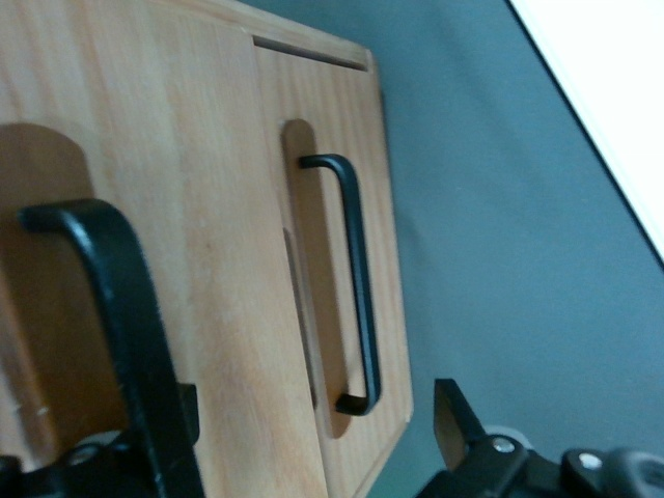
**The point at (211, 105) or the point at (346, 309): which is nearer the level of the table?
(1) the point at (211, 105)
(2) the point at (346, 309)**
2

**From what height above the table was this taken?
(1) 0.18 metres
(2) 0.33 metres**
2

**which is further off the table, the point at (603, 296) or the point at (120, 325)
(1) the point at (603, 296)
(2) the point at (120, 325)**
2

